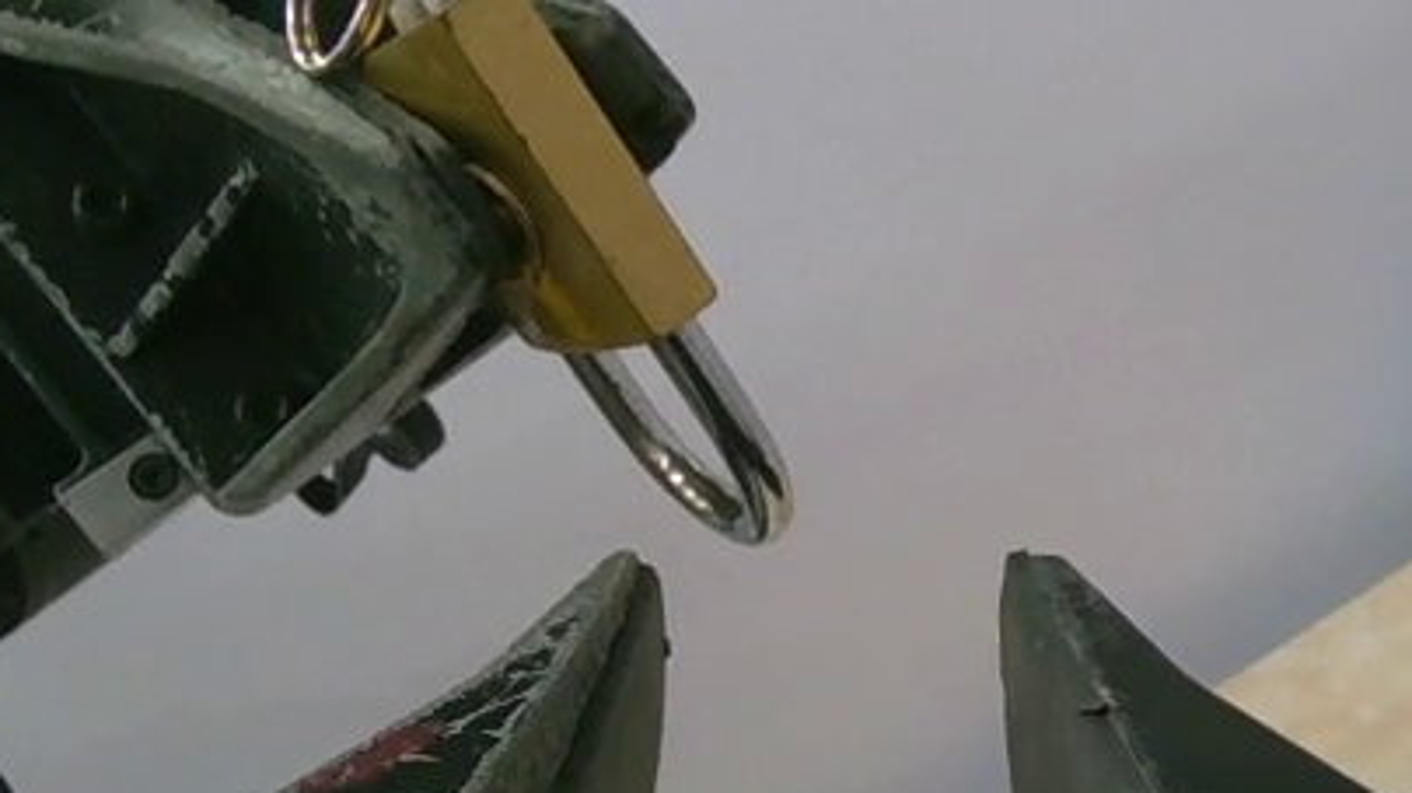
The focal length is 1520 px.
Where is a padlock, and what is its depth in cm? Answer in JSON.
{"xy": [473, 68], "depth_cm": 11.8}
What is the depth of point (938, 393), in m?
0.812
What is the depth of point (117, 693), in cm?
70.3
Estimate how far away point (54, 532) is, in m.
0.287
